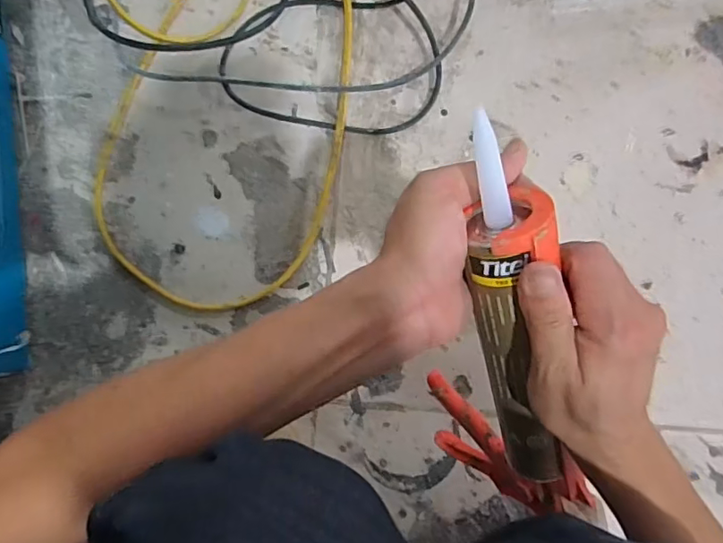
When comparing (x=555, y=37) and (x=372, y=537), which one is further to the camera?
(x=555, y=37)

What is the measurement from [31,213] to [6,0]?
0.818 feet

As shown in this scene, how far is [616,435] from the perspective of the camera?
30.9 cm

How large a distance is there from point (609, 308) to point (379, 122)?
41.8cm

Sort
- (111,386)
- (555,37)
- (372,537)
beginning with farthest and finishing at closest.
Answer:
1. (555,37)
2. (111,386)
3. (372,537)

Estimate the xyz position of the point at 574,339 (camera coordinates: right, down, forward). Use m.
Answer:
(0.112, 0.036, 0.296)

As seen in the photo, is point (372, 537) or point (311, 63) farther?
point (311, 63)

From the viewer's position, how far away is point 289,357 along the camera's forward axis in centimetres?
28.5

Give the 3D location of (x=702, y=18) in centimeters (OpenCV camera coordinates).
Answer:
(42.4, -31.5, 69.6)

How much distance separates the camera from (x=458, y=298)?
302 millimetres

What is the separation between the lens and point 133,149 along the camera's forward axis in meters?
0.611

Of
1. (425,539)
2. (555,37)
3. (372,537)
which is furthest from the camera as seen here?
(555,37)

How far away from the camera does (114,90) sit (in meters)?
0.623

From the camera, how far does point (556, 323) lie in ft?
0.961

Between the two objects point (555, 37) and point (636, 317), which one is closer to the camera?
point (636, 317)

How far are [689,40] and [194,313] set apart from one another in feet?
2.220

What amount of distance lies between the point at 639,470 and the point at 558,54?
52.7 centimetres

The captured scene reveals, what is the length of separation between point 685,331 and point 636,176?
0.625 ft

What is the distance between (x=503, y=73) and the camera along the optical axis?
2.177ft

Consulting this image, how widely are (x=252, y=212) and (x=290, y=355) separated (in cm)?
36.3

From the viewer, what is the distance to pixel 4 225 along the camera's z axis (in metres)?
0.553

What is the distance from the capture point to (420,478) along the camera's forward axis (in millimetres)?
610

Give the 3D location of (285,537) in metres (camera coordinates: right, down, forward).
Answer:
(-0.026, 0.090, 0.185)
